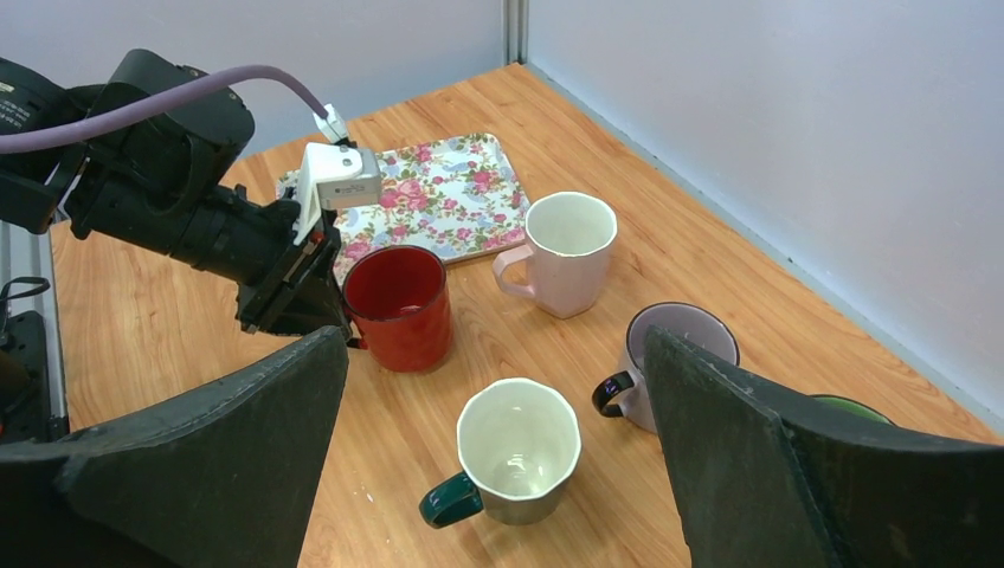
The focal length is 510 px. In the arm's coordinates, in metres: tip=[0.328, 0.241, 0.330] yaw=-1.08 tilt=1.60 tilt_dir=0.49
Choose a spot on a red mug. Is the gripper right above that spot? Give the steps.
Red mug: pixel (396, 295)
Where the gripper would land: below the image
Gap right in the image ~ -0.091 m
Gap up in the image ~ 0.225 m
Image right, in the arm's axes = (cos(yaw), sin(yaw)) = (cos(-1.08), sin(-1.08)) = (0.471, -0.882)
Image up, in the arm's axes = (-sin(yaw), cos(yaw)) = (0.882, 0.471)
Move = gap right * image right + gap up * image up = -0.091 * (0.471, -0.882) + 0.225 * (0.882, 0.471) = (0.156, 0.186) m
New position = tip + move = (0.328, 0.241) + (0.156, 0.186) = (0.484, 0.427) m
Distance to move = sqrt(0.156**2 + 0.186**2) = 0.243 m
Lined up (within 0.02 m)? 0.243 >= 0.02, so no
